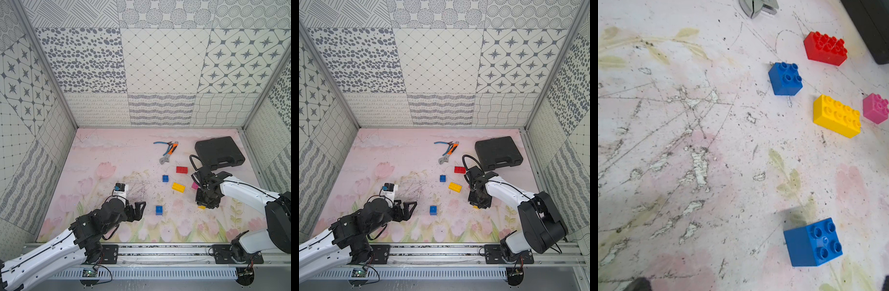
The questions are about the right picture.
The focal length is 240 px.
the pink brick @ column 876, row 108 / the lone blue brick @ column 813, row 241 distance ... 23.7 cm
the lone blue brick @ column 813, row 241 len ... 4.8 cm
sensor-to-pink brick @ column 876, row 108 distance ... 35.8 cm
